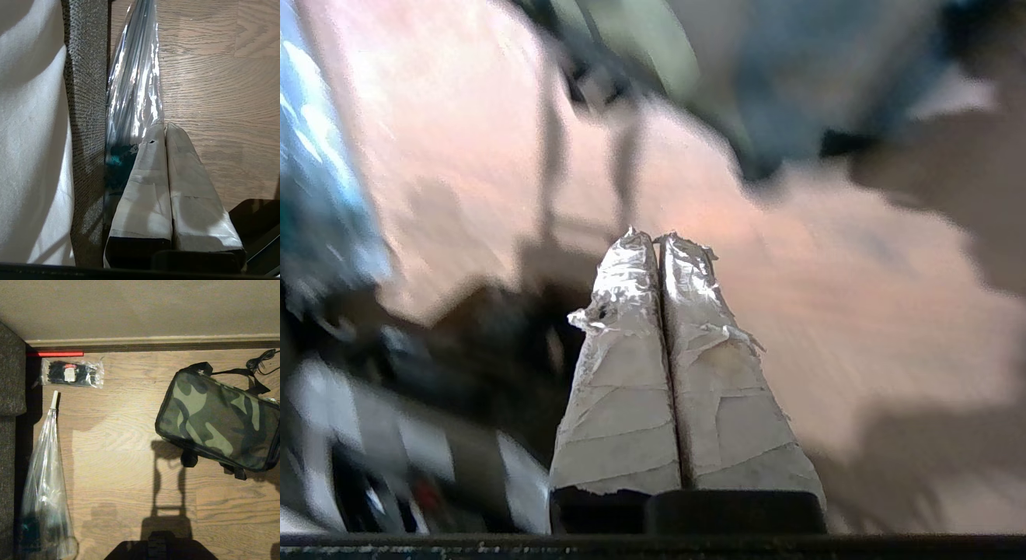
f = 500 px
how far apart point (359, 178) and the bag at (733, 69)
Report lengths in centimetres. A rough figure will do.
58 centimeters.
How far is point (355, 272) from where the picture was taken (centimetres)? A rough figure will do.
70 centimeters.
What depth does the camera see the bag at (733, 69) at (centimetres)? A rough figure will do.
30 centimeters.
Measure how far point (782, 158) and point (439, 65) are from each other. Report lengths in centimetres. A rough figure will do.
44 centimeters.
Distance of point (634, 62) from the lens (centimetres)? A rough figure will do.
32 centimeters.
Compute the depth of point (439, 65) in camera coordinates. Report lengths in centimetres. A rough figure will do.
55 centimeters.
